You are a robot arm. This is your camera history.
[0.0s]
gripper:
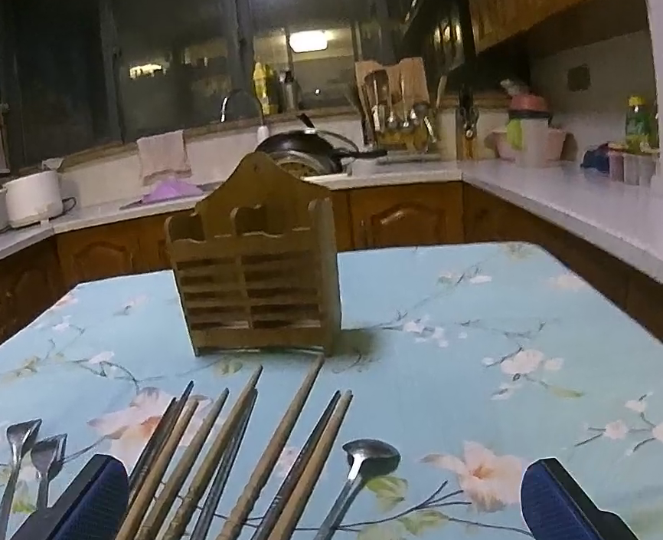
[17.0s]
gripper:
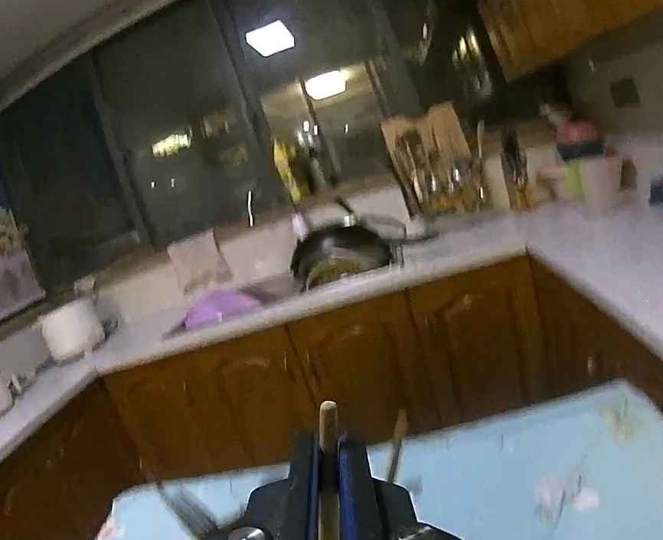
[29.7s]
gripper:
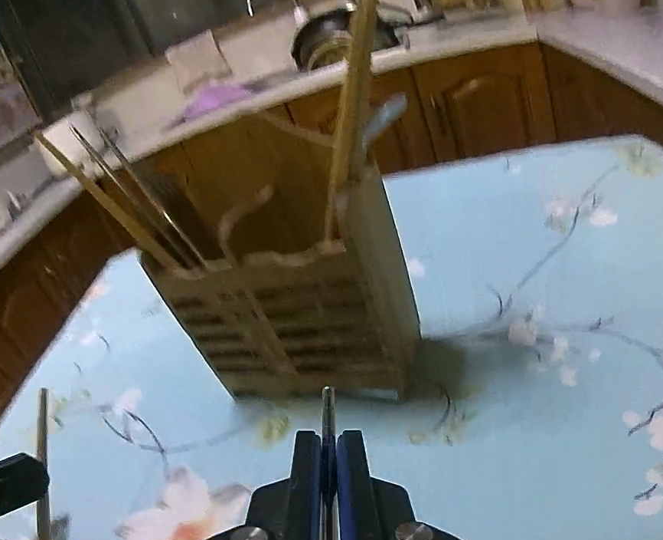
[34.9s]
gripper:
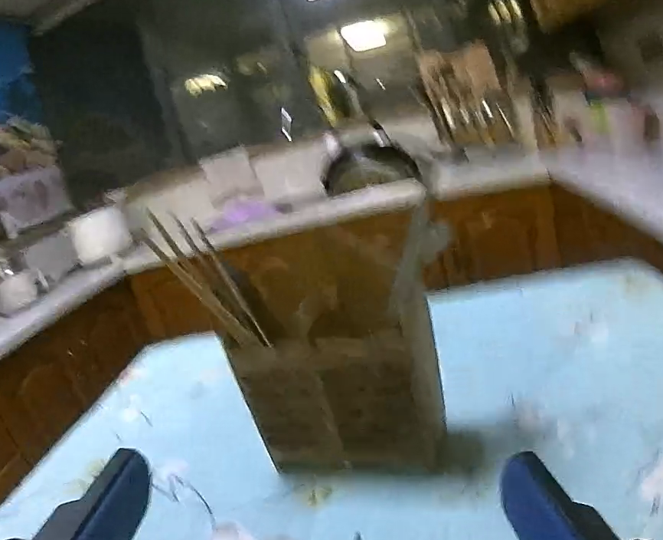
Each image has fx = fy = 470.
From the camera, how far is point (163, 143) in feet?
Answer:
7.6
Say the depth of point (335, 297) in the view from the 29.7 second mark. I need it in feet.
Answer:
0.8
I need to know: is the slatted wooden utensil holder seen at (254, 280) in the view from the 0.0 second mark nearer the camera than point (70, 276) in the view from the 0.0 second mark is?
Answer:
yep
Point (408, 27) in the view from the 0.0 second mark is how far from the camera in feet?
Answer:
7.4
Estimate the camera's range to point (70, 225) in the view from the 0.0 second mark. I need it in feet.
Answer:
5.0
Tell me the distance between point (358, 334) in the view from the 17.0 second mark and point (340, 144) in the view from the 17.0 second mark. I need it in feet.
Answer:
3.9
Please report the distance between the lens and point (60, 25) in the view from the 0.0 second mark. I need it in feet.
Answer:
6.7
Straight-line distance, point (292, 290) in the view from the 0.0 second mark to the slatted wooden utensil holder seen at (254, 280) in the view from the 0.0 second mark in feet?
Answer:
0.1
